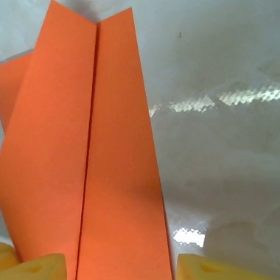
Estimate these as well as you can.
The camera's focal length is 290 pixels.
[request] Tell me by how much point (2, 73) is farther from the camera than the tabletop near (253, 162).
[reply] 62 millimeters.
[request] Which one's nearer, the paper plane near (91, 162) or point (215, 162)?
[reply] Point (215, 162).
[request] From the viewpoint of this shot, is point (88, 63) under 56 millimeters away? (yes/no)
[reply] No.
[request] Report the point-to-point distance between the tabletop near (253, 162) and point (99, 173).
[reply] 58 millimeters.
